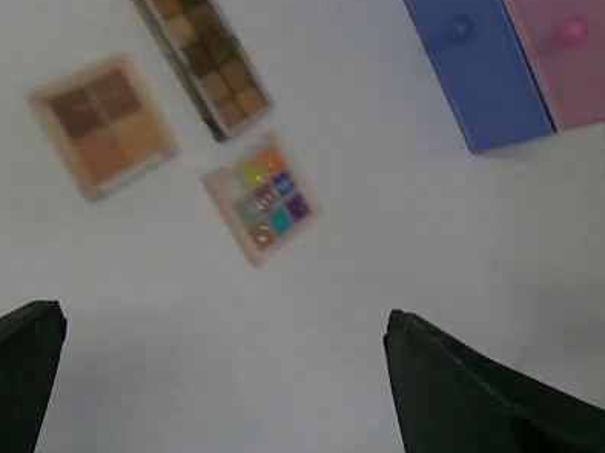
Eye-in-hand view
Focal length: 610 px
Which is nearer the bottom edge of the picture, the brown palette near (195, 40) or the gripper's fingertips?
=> The gripper's fingertips.
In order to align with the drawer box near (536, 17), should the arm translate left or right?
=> Right.
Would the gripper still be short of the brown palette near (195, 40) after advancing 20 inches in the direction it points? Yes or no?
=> No.
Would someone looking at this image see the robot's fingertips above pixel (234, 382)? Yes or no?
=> Yes.
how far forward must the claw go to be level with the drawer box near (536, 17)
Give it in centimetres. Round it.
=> 36 centimetres.
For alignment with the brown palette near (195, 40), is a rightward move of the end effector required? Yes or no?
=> No.
